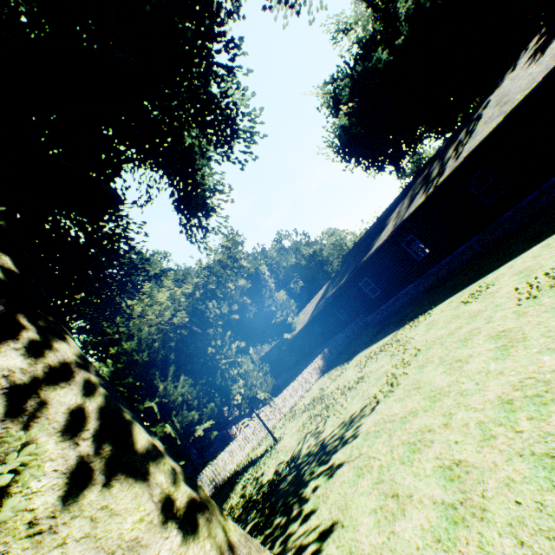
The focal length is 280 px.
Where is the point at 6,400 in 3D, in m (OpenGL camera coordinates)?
(-3.27, -1.48, -3.35)

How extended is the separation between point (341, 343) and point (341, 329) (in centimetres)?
656

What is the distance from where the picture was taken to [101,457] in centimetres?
338

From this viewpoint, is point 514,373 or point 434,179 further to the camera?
point 434,179

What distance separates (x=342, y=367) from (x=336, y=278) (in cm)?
842

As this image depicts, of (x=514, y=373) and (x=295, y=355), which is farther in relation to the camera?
(x=295, y=355)

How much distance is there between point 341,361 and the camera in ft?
72.0

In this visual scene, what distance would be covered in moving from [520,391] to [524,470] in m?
1.63

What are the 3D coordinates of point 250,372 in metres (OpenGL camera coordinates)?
(-1.45, -5.04, -14.72)

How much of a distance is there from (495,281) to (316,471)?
9.21 meters

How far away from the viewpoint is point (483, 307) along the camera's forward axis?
29.9 feet

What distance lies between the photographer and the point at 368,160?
33.7 meters

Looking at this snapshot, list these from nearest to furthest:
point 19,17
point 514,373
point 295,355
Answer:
point 514,373 < point 19,17 < point 295,355

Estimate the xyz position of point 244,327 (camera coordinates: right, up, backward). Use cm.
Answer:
(-485, -724, -4028)

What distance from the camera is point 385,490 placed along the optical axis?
516 centimetres

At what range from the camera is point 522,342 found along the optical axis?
5.86 m

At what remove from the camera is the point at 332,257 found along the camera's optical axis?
57250mm

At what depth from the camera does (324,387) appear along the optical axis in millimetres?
18031

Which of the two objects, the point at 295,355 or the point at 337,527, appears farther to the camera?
the point at 295,355

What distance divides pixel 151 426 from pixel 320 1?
120 ft

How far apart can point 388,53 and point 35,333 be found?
28608 mm

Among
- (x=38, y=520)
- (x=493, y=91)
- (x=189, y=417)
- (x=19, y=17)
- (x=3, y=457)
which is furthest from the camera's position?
(x=189, y=417)

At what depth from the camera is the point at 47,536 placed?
2717 mm
